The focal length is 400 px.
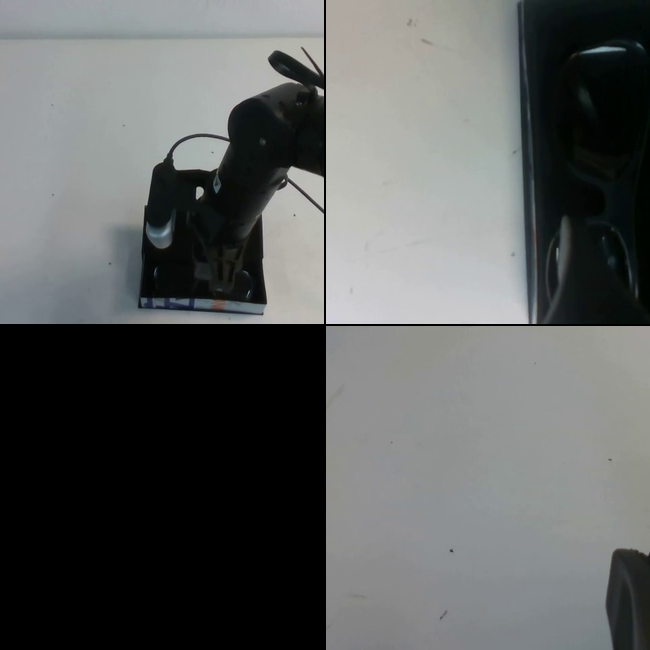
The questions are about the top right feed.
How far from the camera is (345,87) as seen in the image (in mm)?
200

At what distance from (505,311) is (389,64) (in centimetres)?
14.1

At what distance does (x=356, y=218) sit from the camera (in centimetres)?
21.2

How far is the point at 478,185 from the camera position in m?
0.208

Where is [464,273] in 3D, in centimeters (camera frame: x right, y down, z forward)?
(-1.3, 6.0, 21.8)

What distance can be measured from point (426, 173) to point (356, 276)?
70 millimetres

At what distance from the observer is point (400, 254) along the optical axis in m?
0.216

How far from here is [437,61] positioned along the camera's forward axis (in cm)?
19.5

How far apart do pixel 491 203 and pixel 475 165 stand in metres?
0.022

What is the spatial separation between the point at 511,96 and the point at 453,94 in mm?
28

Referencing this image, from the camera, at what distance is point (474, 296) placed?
0.722ft

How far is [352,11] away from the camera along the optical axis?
0.632 feet

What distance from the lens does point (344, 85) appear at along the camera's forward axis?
20.0 cm

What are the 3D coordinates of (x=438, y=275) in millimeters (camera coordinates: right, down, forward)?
(-27, 61, 218)

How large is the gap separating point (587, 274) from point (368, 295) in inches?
6.83

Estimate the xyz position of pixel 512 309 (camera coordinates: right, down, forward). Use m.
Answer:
(0.013, 0.079, 0.218)

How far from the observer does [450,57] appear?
7.66 inches

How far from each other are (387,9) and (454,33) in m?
0.033
